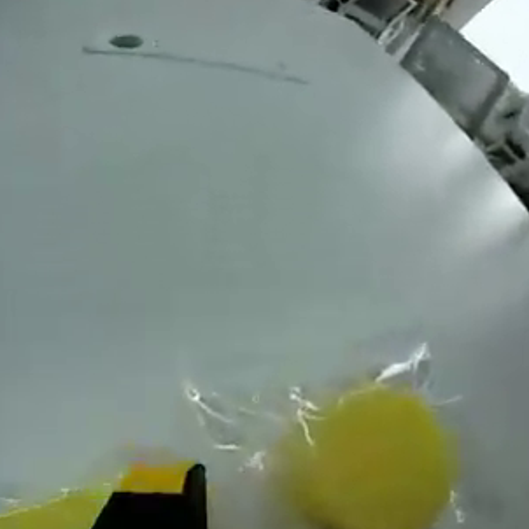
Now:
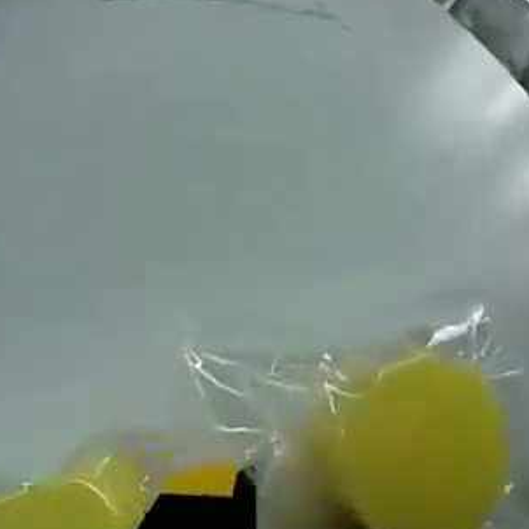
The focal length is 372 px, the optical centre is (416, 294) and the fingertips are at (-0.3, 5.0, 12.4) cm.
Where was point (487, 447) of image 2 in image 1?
[433, 463]
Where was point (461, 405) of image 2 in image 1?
[406, 424]
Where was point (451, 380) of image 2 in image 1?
[398, 408]
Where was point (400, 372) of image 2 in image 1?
[356, 400]
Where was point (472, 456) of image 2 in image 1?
[418, 466]
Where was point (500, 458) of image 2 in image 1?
[445, 472]
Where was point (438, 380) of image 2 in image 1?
[388, 408]
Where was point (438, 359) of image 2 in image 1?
[387, 391]
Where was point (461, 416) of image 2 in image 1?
[406, 433]
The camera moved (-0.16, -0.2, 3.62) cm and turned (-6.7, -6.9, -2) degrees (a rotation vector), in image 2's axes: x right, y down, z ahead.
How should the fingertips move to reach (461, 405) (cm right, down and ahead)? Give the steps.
Match in image 1: (406, 424)
Lens distortion: small
With the camera's turn undone = (406, 424) rotated by (6.7, 6.9, 2) degrees = (447, 378)
Parallax in y = 378 − 405 = -27 px
Pixels from centre = 378 − 294 = 84 px
Depth = (focal length × move down − pixels from centre × move ahead) / parallax = (372 × (-0.2) − 84 × 3.62) / (-27) = (-74.4 − 304.08) / (-27) = -378.48 / (-27) = 14.0 cm
Right of the camera ≈ 1.8 cm
Down from the camera ≈ 4.3 cm
Offset = (right, down, depth) − fingertips = (1.8, 4.3, 14.0) − (-0.3, 5.0, 12.4) = (2.1, -0.7, 1.6) cm
Between the fingers? no
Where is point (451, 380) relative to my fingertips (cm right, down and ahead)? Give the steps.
Match in image 1: (398, 408)
Lens distortion: too large to triangulate
Estimated depth ≈ 13.6 cm
Right of the camera = (x − centre x) × depth / focal length = (451 − 416) × 13.6 / 372 = 1.3 cm
Down from the camera = (y − centre y) × depth / focal length = (380 − 294) × 13.6 / 372 = 3.1 cm
Offset = (right, down, depth) − fingertips = (1.3, 3.1, 13.6) − (-0.3, 5.0, 12.4) = (1.6, -1.9, 1.2) cm
Between the fingers? no
